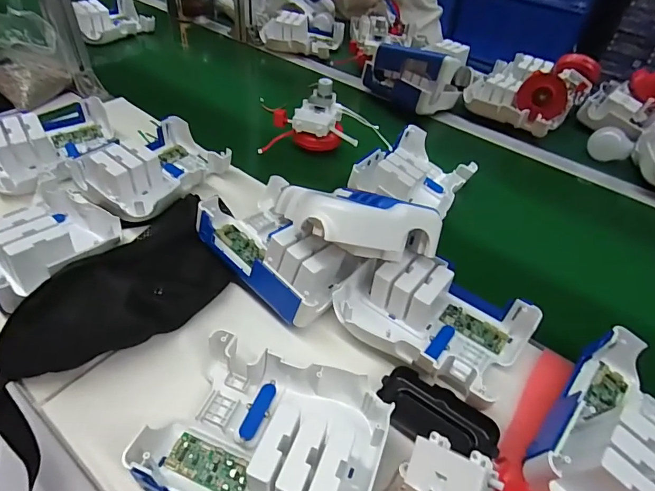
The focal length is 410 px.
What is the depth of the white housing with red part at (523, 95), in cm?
87.0
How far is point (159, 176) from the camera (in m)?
0.56
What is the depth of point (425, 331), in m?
0.41
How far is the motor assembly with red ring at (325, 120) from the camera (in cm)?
69.2
